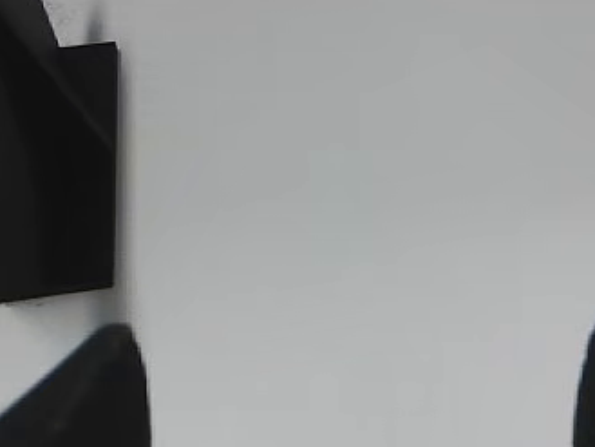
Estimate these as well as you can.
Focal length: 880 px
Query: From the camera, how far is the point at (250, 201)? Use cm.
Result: roughly 43.6 cm
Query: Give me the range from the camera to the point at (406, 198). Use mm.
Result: roughly 430 mm
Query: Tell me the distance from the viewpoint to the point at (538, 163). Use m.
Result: roughly 0.435 m
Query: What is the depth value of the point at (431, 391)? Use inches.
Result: roughly 14.6 in
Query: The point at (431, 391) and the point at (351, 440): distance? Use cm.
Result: roughly 3.9 cm
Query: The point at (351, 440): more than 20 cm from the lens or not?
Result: yes
